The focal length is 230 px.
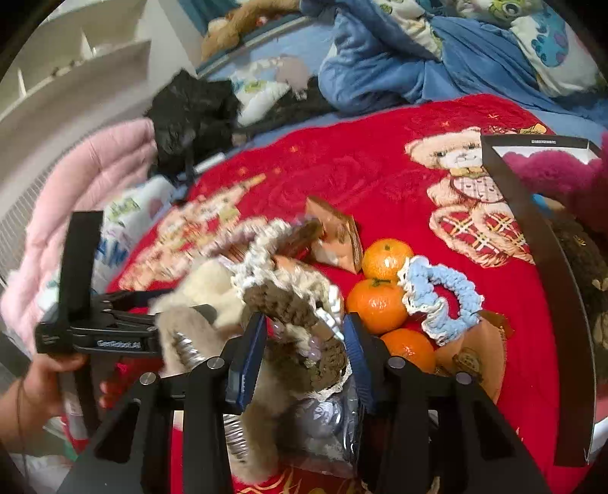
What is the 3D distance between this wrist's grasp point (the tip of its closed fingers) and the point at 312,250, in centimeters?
7.9

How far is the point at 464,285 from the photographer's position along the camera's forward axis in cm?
12.6

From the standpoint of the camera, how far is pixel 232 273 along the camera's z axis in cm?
20.3

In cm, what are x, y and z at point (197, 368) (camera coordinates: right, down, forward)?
(-3.9, 4.0, 7.3)

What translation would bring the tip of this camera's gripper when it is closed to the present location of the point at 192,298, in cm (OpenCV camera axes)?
(-9.5, -0.2, 5.4)

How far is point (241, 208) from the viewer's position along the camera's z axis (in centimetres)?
37.9

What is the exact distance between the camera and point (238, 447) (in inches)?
3.65

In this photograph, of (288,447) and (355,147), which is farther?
(355,147)

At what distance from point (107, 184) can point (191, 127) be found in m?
0.455

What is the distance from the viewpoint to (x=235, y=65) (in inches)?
35.95

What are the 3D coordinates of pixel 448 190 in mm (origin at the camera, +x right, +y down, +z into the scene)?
(152, -70, 202)

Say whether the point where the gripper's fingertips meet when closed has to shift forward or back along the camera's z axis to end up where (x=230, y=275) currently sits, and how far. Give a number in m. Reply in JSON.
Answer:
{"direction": "forward", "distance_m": 0.072}

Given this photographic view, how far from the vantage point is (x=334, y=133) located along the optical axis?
46.2 centimetres

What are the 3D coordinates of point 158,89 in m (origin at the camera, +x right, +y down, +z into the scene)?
(-0.997, -1.165, 1.063)

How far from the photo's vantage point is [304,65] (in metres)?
0.856

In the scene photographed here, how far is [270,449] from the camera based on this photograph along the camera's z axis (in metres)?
0.096

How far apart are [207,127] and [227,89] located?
365 mm

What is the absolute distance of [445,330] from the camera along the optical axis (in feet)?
0.349

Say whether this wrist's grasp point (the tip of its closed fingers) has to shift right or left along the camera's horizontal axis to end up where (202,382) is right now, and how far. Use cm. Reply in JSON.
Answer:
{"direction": "left", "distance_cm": 3.5}

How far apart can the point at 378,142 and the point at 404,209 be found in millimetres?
209

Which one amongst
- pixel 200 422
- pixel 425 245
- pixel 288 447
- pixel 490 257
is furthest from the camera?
pixel 425 245

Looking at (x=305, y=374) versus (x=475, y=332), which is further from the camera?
(x=305, y=374)

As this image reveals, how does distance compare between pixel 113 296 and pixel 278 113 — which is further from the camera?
pixel 278 113

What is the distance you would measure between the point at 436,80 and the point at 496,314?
0.647m

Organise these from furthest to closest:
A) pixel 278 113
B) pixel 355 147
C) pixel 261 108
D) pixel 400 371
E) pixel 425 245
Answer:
pixel 261 108 → pixel 278 113 → pixel 355 147 → pixel 425 245 → pixel 400 371

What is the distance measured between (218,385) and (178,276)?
27.2cm

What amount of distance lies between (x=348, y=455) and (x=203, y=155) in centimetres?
98.4
